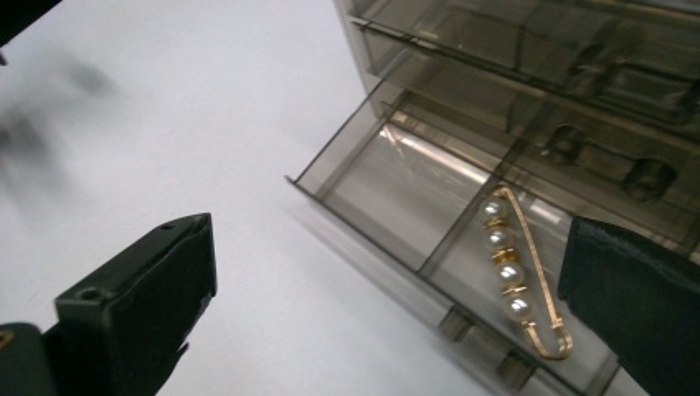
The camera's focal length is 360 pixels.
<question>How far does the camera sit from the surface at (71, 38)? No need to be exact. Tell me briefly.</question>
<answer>Roughly 0.41 meters from the viewpoint.</answer>
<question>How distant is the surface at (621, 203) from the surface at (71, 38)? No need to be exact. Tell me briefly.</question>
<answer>Close to 0.54 meters.</answer>
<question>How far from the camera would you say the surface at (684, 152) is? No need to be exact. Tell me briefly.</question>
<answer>0.10 meters, roughly.</answer>
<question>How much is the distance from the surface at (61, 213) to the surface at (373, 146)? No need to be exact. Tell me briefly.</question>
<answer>Just about 0.24 meters.</answer>
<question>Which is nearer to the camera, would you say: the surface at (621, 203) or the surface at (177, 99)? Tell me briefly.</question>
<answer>The surface at (621, 203) is closest.</answer>
